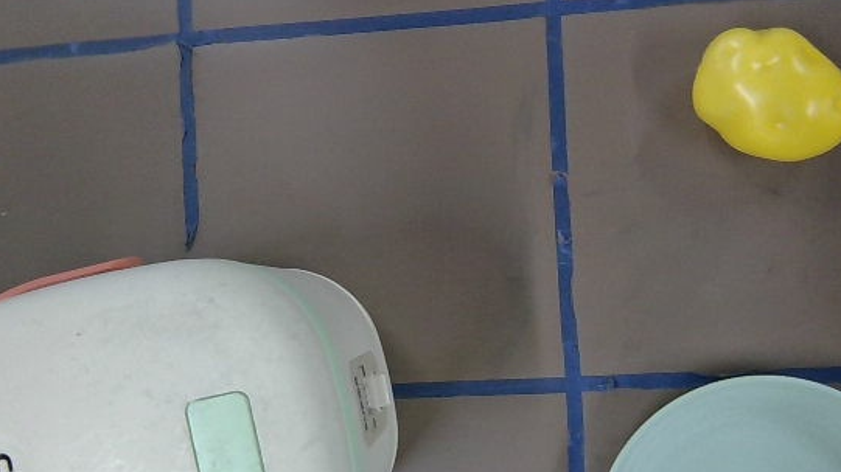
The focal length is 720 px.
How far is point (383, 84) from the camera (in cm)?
46.9
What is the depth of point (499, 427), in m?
0.46
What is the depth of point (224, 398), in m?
0.28
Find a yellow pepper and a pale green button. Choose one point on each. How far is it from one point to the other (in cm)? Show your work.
Yellow pepper: at (776, 98), depth ≈ 40.1 cm
Pale green button: at (219, 419), depth ≈ 28.3 cm
Offset across the image ≈ 31.2 cm
Depth offset = 40.1 − 28.3 = 11.8 cm
Total distance = √(offset across the image² + depth offset²) = √(31.2² + 11.8²) = 33.4 cm
